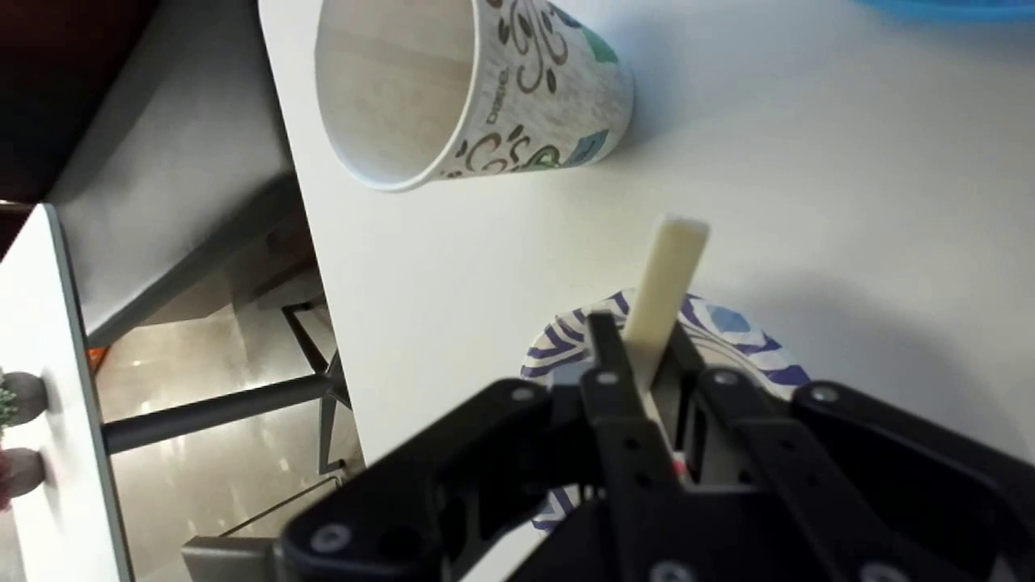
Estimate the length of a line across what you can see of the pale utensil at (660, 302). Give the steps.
True size ≈ 1.2 cm
Opposite edges: (635, 294), (679, 309)
Size in pixels = √((679 − 635)² + (309 − 294)²) = 46 px
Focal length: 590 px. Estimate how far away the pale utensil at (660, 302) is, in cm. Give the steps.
Distance from the camera = focal length × true size / size in pixels = 590 × 1.2 / 46 = 15.4 cm
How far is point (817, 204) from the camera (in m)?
0.225
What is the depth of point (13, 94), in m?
1.323
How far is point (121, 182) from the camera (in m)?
1.411
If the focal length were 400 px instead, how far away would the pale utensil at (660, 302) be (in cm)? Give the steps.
Distance from the camera = focal length × true size / size in pixels = 400 × 1.2 / 46 = 10.4 cm
